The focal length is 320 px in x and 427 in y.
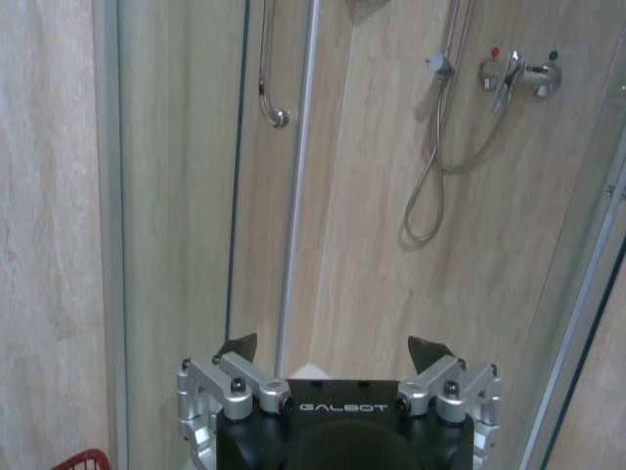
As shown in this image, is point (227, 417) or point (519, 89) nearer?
point (227, 417)

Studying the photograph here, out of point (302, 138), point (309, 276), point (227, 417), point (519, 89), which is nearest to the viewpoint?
point (227, 417)

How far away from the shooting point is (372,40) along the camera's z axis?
1.17 metres

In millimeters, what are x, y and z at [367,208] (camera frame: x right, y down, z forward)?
(194, -91, 1235)

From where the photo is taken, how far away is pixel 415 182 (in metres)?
1.12

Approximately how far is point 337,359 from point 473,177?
0.78 meters

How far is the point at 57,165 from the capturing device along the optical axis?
1.940 feet

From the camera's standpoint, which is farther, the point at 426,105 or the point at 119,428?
the point at 426,105

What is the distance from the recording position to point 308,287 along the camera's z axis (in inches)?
54.00

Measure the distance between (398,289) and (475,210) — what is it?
0.34 metres

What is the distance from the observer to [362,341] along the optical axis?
1.32 metres

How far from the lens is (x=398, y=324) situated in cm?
121.7

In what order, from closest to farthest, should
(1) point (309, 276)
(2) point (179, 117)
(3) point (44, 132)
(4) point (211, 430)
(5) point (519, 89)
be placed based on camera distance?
1. (4) point (211, 430)
2. (3) point (44, 132)
3. (2) point (179, 117)
4. (5) point (519, 89)
5. (1) point (309, 276)

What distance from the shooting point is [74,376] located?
0.70 meters

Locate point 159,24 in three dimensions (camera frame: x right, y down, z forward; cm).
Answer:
(-31.4, -32.2, 64.0)

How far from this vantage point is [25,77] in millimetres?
531

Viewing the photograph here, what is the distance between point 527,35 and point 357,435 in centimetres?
108.4

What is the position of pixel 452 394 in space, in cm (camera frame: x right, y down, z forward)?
(5.4, 4.6, 12.8)

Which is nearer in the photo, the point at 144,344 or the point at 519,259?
the point at 144,344

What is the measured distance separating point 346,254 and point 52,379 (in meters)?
0.95

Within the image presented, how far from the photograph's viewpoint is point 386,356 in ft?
4.14

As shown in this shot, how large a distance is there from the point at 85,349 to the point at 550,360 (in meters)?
1.20

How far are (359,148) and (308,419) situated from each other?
115.8cm
